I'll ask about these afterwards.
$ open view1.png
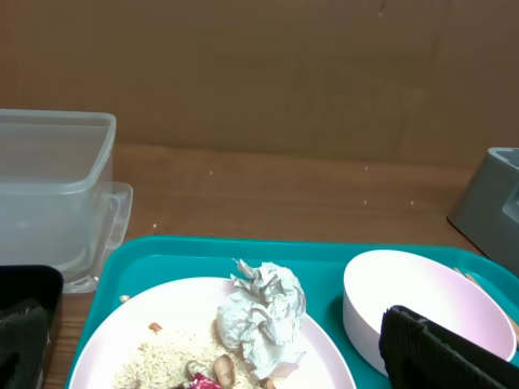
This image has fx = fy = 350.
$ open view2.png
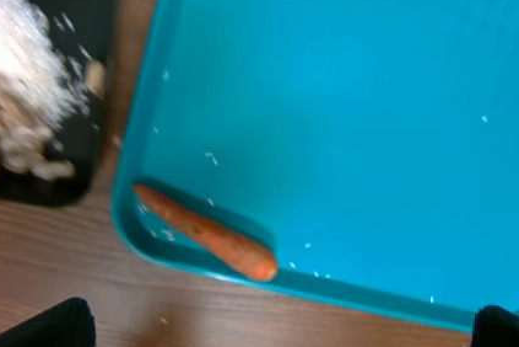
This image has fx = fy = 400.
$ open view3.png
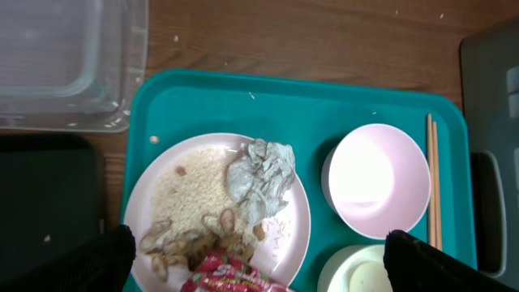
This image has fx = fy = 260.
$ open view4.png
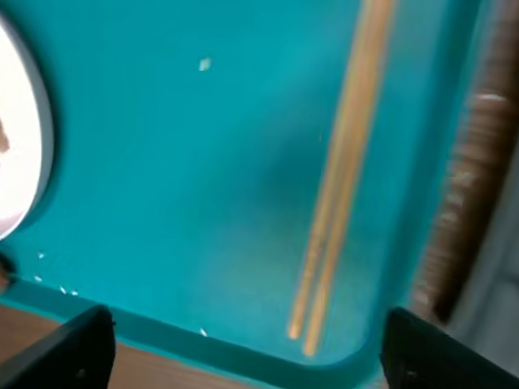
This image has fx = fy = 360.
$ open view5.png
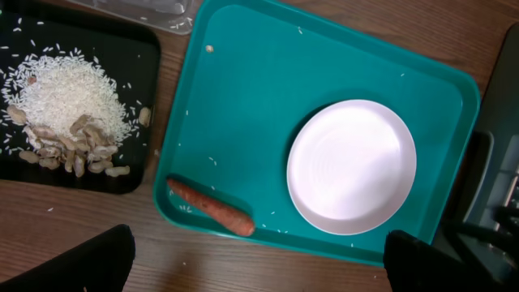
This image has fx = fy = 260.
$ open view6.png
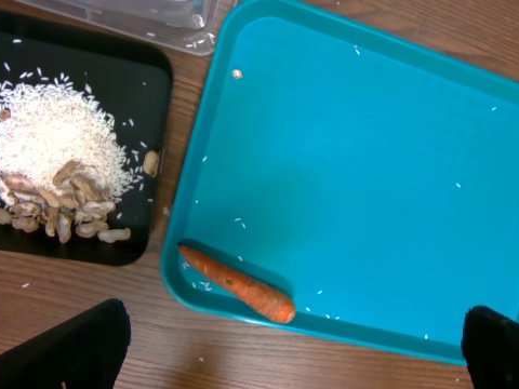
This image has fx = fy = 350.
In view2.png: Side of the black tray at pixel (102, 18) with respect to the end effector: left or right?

left

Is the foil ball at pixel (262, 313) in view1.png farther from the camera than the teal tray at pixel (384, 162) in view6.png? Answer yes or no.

no

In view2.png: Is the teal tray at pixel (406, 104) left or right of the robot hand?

right

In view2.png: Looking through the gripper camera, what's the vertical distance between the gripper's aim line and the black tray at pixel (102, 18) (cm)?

5.1 up

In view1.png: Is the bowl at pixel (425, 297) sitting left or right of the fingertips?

right

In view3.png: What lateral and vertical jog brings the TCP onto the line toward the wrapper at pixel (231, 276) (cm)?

2.5 to the left, 13.7 down

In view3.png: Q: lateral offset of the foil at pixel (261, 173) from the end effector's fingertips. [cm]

0.2 to the right

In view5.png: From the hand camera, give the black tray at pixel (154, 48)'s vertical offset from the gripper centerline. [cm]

4.0 up

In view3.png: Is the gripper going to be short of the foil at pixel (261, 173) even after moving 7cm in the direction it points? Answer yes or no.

yes

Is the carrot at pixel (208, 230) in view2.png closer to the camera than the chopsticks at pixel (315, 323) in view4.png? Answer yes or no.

no

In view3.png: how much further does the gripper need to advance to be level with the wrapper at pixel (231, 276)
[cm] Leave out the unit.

9.0

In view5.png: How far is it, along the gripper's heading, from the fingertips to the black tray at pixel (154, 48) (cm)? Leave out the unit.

25.9

